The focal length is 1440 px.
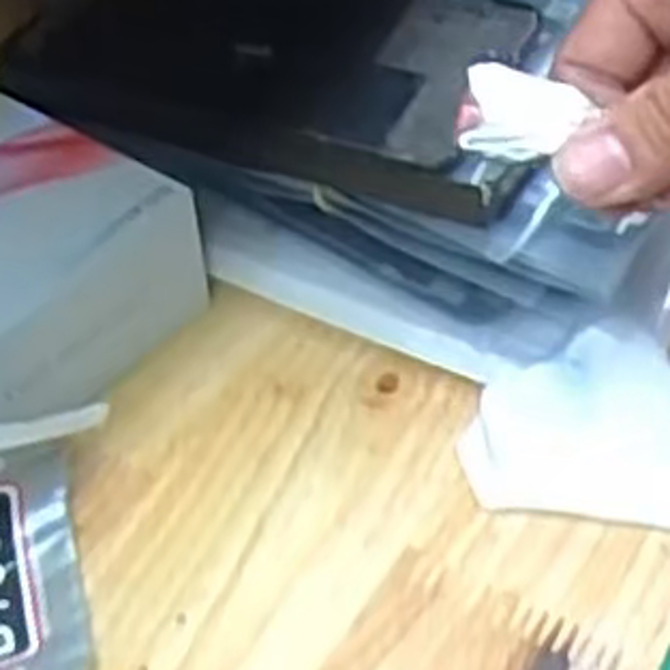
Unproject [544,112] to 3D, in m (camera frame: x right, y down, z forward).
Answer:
(0.048, -0.051, 0.325)

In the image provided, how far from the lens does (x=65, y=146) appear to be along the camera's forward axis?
41.7 centimetres

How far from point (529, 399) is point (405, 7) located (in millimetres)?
123

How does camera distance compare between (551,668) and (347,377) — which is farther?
(347,377)

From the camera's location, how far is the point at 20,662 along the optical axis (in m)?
0.349

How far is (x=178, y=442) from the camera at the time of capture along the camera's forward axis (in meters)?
0.399

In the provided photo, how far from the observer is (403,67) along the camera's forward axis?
0.405m

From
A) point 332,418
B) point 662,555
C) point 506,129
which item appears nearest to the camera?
point 506,129

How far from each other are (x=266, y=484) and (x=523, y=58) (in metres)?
0.138

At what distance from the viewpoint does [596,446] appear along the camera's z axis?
37.8 cm

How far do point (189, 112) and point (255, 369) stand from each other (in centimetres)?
7.5

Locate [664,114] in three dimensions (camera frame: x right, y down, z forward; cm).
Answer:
(7.2, -4.8, 30.7)

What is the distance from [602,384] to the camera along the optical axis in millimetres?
384

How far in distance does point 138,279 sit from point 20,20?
0.105 metres

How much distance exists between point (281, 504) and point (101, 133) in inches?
4.90

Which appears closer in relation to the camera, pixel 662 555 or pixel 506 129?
pixel 506 129

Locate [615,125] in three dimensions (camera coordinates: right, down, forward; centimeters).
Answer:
(6.2, -4.7, 31.6)

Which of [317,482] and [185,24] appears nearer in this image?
[317,482]

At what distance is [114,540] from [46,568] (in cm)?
1.9

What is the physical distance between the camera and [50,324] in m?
0.384

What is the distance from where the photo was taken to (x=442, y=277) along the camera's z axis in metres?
0.410

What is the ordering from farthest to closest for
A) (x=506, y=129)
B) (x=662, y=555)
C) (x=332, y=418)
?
1. (x=332, y=418)
2. (x=662, y=555)
3. (x=506, y=129)

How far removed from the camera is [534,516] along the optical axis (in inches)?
14.67
